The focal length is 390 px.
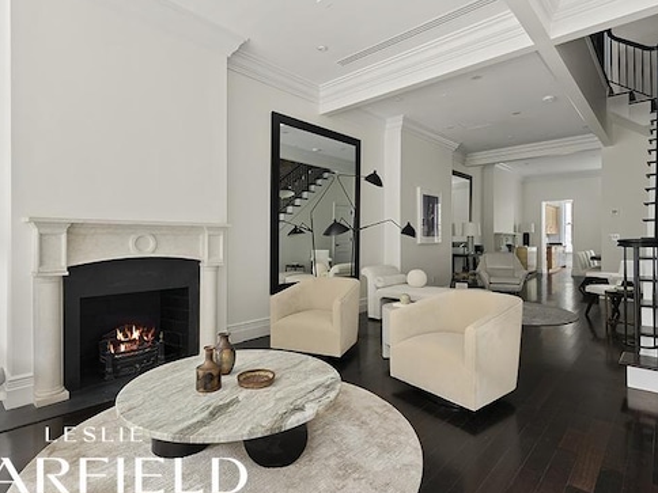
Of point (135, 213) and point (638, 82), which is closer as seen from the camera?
point (135, 213)

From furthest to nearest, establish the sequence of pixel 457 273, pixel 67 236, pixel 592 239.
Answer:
pixel 592 239, pixel 457 273, pixel 67 236

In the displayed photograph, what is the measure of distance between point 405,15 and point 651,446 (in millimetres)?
3768

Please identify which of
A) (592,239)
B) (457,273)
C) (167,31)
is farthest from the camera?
(592,239)

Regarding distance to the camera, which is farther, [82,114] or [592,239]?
[592,239]

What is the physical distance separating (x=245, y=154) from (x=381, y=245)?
9.99 feet

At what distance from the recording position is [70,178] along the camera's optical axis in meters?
3.01

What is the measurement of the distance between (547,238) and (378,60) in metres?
11.4

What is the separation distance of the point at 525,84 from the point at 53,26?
5.19m

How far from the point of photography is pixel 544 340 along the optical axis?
4.51 m

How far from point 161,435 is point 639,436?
8.92ft

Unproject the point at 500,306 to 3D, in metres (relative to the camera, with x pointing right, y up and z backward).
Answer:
(1.27, -0.44, -2.86)

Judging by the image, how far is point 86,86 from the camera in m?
3.09

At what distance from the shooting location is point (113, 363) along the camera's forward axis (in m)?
3.33

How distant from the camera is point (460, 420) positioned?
2.60 meters

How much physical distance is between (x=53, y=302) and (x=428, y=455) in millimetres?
2779

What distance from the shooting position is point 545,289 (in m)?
8.57

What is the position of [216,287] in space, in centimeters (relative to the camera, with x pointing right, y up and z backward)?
(-113, -41, -397)

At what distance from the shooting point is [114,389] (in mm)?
3141

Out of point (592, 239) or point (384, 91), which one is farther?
point (592, 239)

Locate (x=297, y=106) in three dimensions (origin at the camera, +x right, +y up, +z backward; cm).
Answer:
(-41, 183, -510)

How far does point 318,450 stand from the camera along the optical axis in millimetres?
2028

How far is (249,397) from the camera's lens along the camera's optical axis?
1901mm
